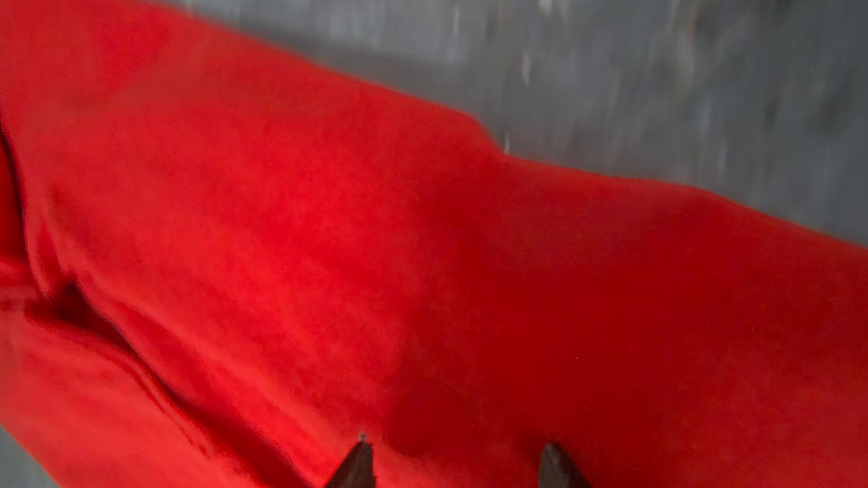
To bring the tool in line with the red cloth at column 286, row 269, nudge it left.
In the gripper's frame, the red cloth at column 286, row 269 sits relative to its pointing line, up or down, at three centimetres up.
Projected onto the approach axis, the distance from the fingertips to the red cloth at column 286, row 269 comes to four centimetres.
